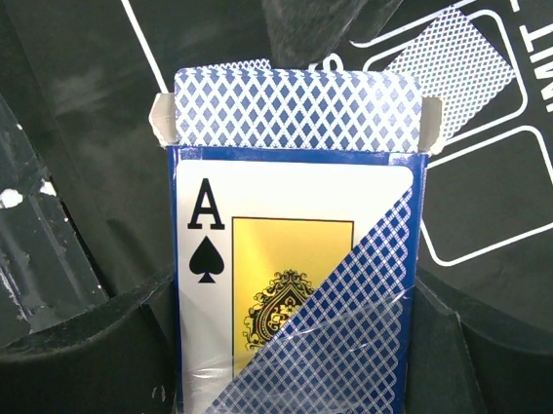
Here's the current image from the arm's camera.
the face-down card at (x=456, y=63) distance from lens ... 0.266 meters.
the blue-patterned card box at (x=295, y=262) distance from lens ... 0.110 meters.
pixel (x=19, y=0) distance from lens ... 0.289 meters.
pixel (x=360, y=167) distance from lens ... 0.104 meters.
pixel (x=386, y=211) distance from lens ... 0.105 meters.
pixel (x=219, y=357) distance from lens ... 0.115 meters.
